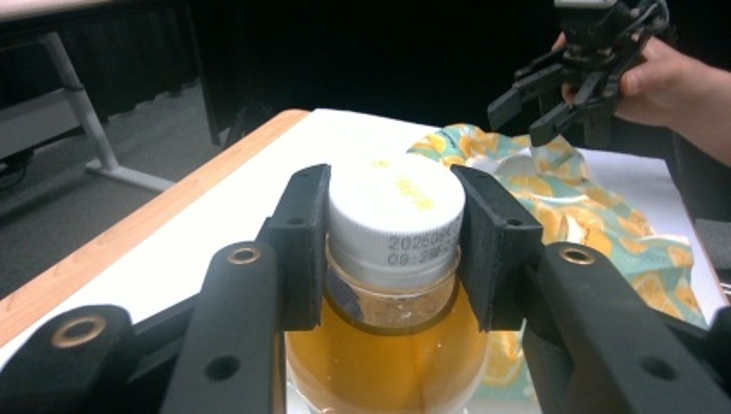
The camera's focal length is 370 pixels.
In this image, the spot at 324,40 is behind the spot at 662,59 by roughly 99.3 centimeters.
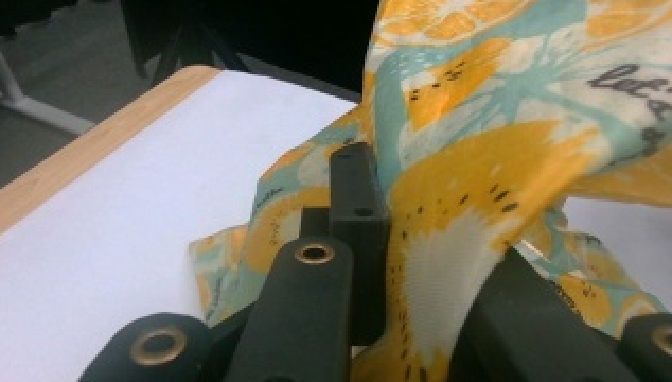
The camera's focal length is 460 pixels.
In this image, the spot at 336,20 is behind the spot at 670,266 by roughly 91.3 centimeters.
